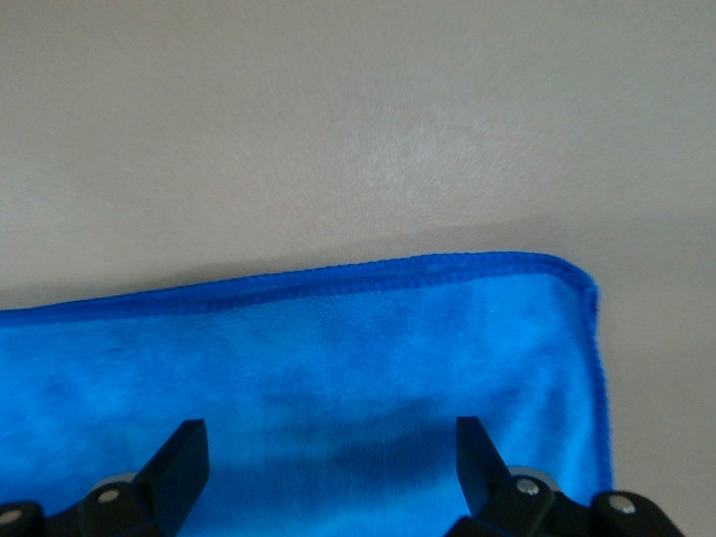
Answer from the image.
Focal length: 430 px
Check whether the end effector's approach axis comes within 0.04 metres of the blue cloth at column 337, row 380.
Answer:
Yep.
